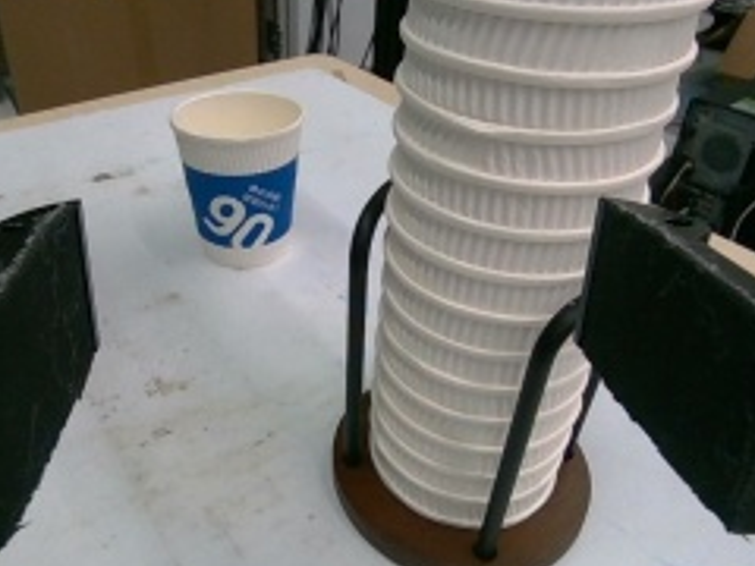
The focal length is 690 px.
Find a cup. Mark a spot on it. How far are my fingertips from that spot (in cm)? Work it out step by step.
Where the fingertips would meet: at (336, 318), depth ~ 11.2 cm
Cup: at (253, 196), depth ~ 39.7 cm
Forward = object depth - fingertip depth = 39.7 - 11.2 = 28.5 cm
Right of the fingertips ~ -2.6 cm
Down from the fingertips ~ -5.4 cm
Total distance = sqrt(forward**2 + right**2 + down**2) = sqrt(28.5**2 + (-2.6)**2 + (-5.4)**2) = 29.1 cm
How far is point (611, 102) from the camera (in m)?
0.166
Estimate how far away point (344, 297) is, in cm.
40.6
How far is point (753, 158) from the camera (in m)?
1.407
